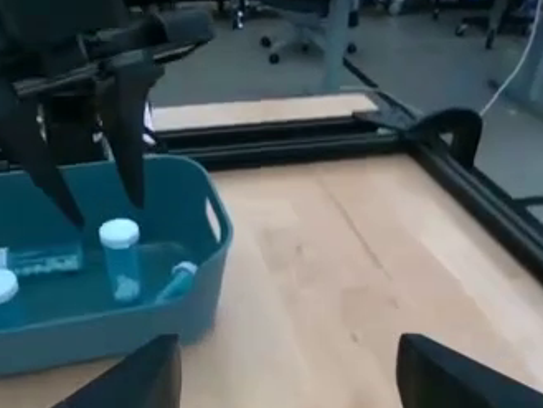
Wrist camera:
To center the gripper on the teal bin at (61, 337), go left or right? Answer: Easy: left.
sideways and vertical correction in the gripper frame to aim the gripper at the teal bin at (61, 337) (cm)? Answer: Go 11.7 cm left and 10.1 cm down.
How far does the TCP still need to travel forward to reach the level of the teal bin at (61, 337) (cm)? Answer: Around 19.1 cm to go.
